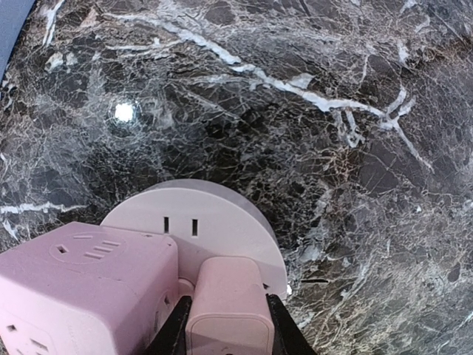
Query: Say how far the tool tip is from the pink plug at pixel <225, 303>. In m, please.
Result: 0.024
